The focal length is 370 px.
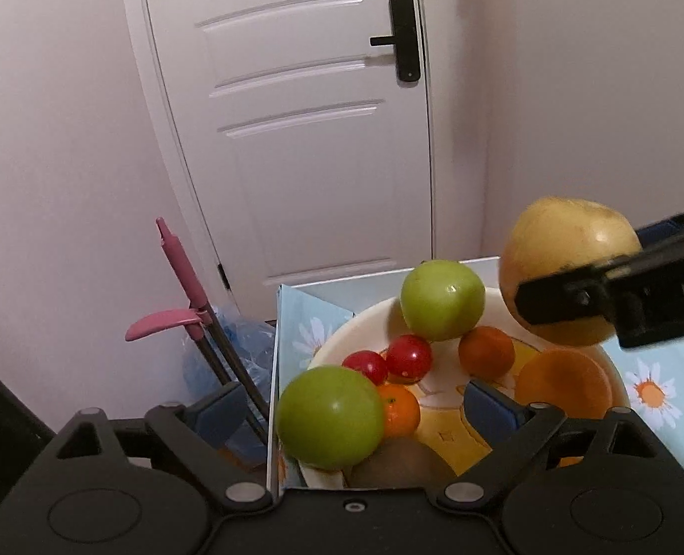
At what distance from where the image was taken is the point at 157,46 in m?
0.83

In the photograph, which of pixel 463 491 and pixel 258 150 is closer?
pixel 463 491

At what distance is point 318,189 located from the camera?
3.797 ft

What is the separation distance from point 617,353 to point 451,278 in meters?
0.16

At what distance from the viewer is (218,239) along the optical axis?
1.23m

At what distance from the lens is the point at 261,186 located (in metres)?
1.14

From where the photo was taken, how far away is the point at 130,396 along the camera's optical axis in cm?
70.3

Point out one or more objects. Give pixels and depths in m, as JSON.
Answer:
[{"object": "cream bowl", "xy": [355, 326], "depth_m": 0.254}, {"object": "pink-handled mop", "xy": [185, 276], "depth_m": 0.381}, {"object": "white door", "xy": [304, 121], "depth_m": 1.028}, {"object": "brown kiwi", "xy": [401, 464], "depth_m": 0.159}]

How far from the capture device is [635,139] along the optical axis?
1.454 feet

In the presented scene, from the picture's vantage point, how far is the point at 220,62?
897 mm

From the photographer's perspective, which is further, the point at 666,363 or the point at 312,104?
the point at 312,104

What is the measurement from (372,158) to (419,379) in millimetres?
979

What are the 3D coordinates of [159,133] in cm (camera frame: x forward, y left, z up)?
(98.2, 55.9, 44.7)

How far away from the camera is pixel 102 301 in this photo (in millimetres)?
674

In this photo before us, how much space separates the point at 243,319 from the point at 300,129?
0.58m

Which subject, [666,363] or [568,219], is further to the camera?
[666,363]

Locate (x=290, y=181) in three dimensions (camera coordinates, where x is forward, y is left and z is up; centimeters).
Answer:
(113.5, 16.3, 30.4)

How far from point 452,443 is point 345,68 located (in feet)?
3.35
